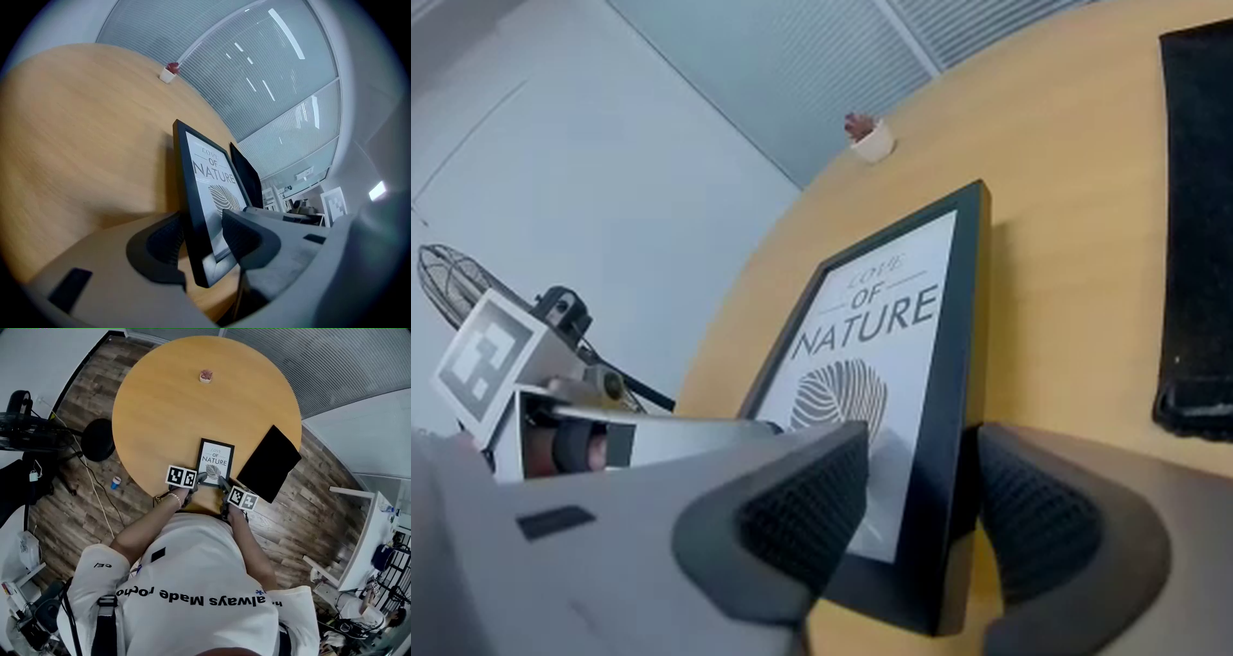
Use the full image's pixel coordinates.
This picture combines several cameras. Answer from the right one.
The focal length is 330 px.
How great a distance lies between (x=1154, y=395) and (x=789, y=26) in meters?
1.380

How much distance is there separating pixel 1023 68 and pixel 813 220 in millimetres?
409

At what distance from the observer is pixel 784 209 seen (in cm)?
180.8

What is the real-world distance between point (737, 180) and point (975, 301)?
180.4 centimetres

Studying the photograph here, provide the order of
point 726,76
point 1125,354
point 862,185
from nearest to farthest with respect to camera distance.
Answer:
1. point 1125,354
2. point 862,185
3. point 726,76

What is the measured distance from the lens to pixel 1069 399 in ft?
0.357

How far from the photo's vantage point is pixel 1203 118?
0.073 metres

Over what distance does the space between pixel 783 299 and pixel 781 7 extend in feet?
3.706

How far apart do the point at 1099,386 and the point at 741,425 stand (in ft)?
0.504

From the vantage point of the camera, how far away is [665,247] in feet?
5.163

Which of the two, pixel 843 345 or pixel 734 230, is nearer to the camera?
pixel 843 345

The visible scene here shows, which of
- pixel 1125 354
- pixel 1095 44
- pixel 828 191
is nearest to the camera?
pixel 1125 354

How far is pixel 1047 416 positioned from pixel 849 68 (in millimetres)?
1255

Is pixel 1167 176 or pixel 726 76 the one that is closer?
pixel 1167 176

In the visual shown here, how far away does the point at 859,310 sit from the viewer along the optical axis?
16.8cm

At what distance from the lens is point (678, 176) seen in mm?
1547

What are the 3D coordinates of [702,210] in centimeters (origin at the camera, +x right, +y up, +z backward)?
(-62.4, 56.4, -162.2)

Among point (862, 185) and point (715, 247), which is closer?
point (862, 185)

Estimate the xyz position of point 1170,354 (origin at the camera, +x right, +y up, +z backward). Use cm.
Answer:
(11.3, -1.6, -7.1)

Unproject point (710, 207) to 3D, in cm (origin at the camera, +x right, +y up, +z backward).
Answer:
(-58.8, 59.4, -163.9)

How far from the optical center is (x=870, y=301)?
0.543 feet

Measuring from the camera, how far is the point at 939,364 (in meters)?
0.119

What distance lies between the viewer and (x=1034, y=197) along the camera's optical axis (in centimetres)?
17.6
